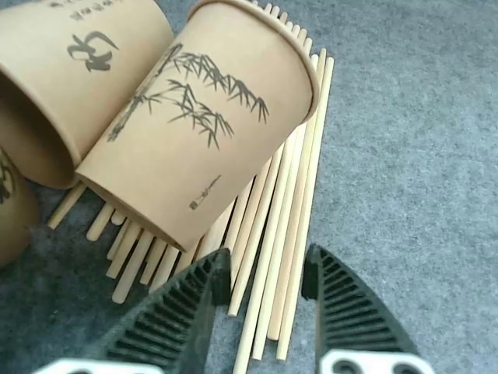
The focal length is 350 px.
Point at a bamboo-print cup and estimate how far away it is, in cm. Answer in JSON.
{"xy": [232, 86], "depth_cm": 12.7}
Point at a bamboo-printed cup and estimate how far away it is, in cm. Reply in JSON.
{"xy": [19, 213], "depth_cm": 13.3}
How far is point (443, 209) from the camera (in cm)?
20.3
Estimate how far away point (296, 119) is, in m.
0.150
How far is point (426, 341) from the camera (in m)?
0.170
